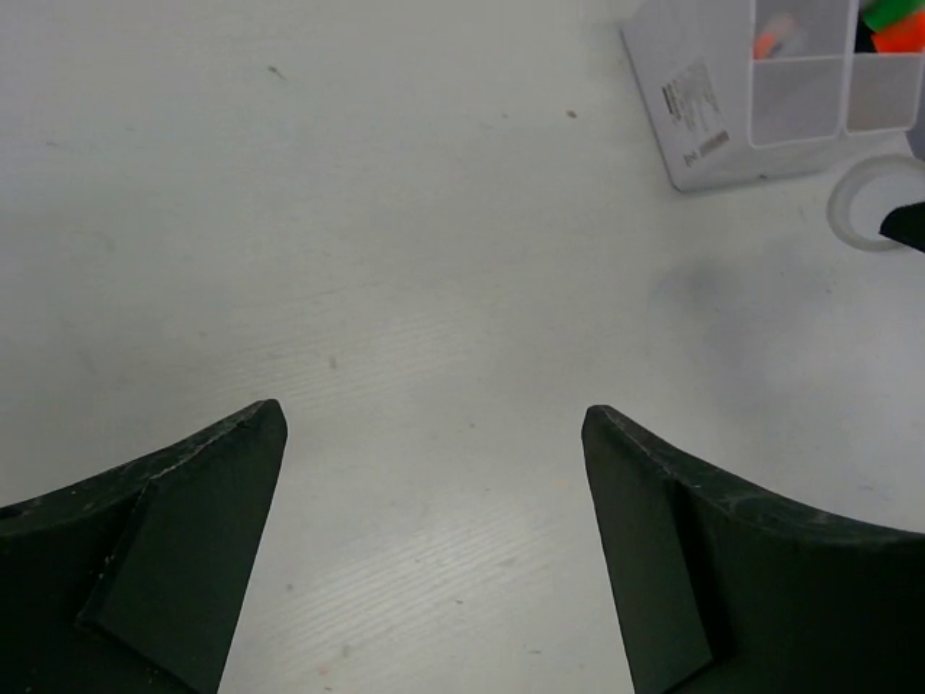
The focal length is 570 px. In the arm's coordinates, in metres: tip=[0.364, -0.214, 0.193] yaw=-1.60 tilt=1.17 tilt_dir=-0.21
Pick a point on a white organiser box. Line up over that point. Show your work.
White organiser box: pixel (737, 119)
Where the gripper would land: (322, 456)
Offset right in the image ≈ 0.241 m
Offset up in the image ≈ 0.217 m
Image right, in the arm's axes = (cos(yaw), sin(yaw)) = (cos(-1.60), sin(-1.60)) = (-0.029, -1.000)
Image up, in the arm's axes = (-sin(yaw), cos(yaw)) = (1.000, -0.029)
Move = offset right × image right + offset up × image up = 0.241 × (-0.029, -1.000) + 0.217 × (1.000, -0.029) = (0.210, -0.247) m
Goal = tip + move = (0.364, -0.214) + (0.210, -0.247) = (0.574, -0.461) m
Distance to move = √(0.210² + (-0.247)²) = 0.324 m
Lined up before the move (within 0.02 m)? 0.324 ≥ 0.02, so no
